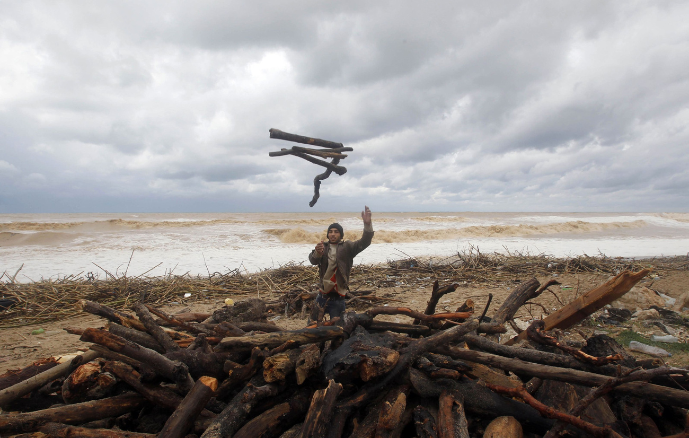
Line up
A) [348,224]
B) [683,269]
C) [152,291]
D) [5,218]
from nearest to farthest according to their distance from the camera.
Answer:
[152,291] → [683,269] → [348,224] → [5,218]

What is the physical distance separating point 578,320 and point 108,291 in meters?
8.31

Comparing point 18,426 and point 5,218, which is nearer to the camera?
point 18,426

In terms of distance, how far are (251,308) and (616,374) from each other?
11.7 ft

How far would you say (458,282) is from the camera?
8672 mm

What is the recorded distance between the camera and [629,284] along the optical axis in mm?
2924

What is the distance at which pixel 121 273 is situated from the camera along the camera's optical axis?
10.2 meters

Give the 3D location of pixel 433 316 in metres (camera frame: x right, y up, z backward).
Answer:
(0.80, -0.87, -2.87)

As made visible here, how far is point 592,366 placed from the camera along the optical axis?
221cm

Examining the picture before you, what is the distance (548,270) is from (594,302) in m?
7.14

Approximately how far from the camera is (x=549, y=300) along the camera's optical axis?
6.48 metres

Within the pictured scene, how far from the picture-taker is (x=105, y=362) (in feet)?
7.80

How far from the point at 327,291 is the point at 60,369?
3.10 m

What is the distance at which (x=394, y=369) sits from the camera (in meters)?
2.17

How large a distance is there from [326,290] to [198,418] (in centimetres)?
295

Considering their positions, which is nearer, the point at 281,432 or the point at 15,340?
the point at 281,432

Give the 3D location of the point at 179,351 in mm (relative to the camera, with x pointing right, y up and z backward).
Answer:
(-1211, -970, -2348)

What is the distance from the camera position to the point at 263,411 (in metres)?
2.07

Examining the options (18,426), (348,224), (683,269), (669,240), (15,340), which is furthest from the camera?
(348,224)

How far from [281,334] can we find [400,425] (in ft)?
3.23

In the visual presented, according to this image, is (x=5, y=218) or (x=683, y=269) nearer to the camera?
(x=683, y=269)

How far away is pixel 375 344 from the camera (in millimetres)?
2357

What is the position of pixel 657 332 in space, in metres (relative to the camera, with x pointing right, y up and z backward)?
(4.38, -1.58, -4.47)
